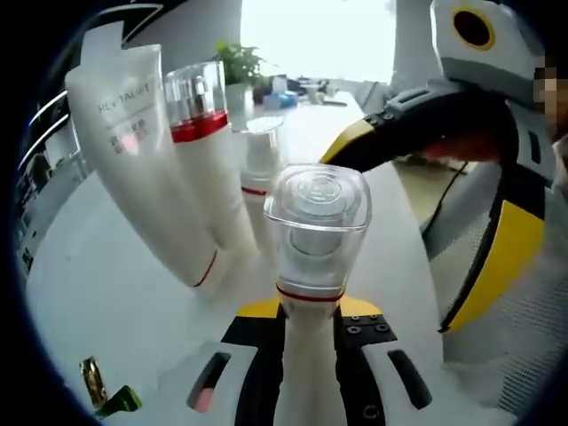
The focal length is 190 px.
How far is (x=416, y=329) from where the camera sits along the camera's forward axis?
0.12 meters

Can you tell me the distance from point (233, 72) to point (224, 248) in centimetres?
81.8

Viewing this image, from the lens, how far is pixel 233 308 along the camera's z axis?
137mm

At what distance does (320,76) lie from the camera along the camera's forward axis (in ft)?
5.37

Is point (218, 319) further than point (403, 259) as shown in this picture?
No

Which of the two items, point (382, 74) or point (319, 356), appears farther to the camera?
point (382, 74)

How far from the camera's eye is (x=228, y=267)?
0.17 m

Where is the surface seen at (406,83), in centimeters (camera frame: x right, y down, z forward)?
(109.9, -140.9, 136.5)

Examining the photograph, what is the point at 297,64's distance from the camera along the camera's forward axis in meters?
1.55

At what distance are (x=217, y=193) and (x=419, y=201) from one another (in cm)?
152.1

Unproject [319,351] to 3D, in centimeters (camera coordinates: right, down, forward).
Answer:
(1.3, 9.9, 11.3)

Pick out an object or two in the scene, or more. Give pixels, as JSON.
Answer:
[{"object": "shorter clear-capped bottle", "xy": [260, 177]}, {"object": "small pump bottle", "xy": [317, 256]}]

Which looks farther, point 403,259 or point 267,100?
point 267,100

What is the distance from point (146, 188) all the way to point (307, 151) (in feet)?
1.03

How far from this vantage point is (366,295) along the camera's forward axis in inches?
5.77

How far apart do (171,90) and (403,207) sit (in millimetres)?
273

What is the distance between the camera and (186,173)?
9.8 centimetres

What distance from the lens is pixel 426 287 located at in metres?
0.15
